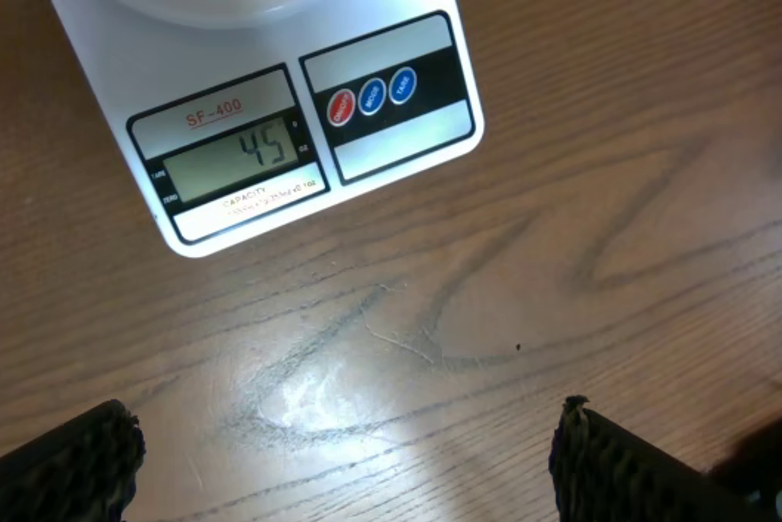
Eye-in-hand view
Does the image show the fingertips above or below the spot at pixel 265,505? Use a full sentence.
The fingertips appear above the spot at pixel 265,505 in the image.
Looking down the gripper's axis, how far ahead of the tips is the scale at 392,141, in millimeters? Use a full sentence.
To be level with the scale at 392,141, the gripper must still advance 143 mm.
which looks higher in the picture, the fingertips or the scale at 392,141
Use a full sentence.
In the picture, the scale at 392,141 appears higher than the fingertips.
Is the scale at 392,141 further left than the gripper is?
No
